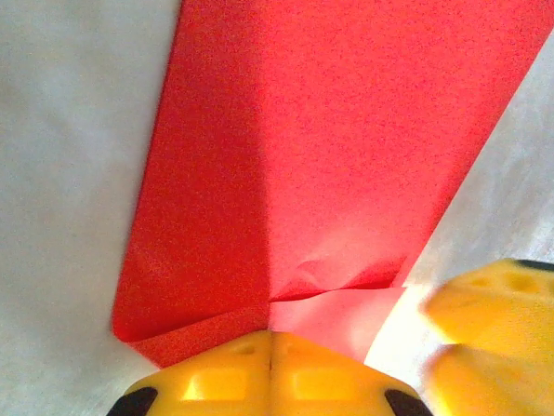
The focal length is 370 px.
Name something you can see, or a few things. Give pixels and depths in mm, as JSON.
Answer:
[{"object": "paper", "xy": [349, 129], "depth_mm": 77}, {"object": "small wrinkle", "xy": [334, 289], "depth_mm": 103}]

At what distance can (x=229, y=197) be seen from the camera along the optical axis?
0.212 feet

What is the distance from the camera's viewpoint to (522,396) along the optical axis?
0.084 metres

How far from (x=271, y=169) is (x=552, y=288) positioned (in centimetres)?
11.3

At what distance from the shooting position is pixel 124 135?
0.049 metres

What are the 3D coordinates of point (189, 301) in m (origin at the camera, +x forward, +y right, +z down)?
(0.069, -0.017, 0.018)

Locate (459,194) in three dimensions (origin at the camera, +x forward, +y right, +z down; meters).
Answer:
(0.132, 0.065, -0.005)

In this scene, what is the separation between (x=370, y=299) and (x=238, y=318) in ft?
0.183

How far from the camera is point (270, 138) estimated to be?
65 millimetres

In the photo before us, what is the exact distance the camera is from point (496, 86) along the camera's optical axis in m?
0.112

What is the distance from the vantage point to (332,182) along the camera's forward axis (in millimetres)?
82

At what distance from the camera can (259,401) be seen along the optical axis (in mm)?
59

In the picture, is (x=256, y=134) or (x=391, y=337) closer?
(x=256, y=134)

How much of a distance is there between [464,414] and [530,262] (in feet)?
0.232

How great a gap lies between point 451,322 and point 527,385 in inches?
1.54

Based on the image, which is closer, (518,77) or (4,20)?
(4,20)

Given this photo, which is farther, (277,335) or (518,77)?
(518,77)

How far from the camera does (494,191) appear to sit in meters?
0.153
